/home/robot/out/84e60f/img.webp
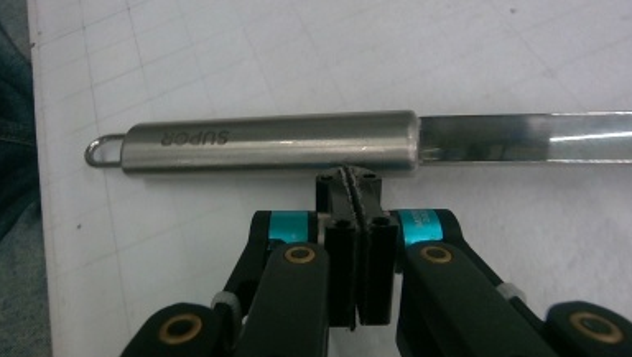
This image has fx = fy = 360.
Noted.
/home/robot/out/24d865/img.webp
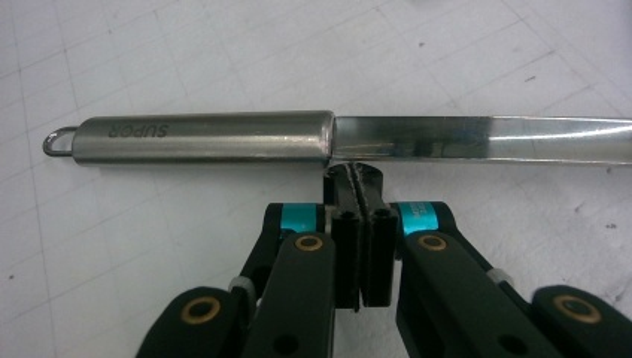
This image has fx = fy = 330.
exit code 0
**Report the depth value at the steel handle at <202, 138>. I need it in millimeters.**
Approximately 116 mm

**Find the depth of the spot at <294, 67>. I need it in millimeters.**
Approximately 140 mm

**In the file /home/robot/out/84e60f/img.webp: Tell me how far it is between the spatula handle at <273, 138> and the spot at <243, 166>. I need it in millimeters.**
Approximately 14 mm

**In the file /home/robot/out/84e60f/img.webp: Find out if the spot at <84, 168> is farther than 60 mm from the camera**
Yes

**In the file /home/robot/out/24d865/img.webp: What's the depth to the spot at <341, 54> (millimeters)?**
Approximately 140 mm

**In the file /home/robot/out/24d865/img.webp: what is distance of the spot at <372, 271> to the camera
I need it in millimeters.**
Approximately 78 mm

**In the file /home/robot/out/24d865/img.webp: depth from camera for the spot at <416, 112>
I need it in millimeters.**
Approximately 126 mm

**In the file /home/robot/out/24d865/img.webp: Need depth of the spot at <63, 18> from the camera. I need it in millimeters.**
Approximately 168 mm

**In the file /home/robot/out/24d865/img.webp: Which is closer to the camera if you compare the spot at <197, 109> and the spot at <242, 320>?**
The spot at <242, 320>

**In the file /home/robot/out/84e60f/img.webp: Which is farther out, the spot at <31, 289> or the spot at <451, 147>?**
The spot at <31, 289>

